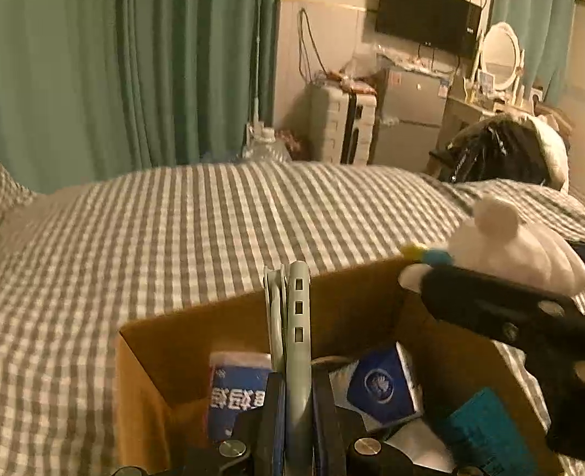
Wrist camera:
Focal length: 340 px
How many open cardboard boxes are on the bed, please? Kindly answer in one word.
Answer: One
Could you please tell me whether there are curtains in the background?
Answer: Yes, there are green curtains.
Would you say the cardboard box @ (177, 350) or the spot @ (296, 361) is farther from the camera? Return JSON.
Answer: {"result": "cardboard box"}
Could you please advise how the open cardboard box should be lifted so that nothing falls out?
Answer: Keep it upright, supporting the bottom.
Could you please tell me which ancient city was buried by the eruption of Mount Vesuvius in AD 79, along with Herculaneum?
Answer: Pompeii
